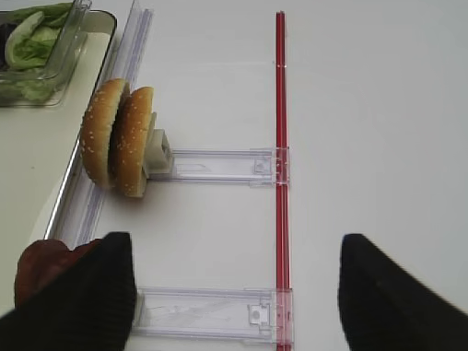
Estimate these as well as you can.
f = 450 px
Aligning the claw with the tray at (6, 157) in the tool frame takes 21.1 cm to the left and 9.2 cm down.
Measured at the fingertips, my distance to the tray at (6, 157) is 36.7 cm.
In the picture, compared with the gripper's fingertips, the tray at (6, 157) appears higher.
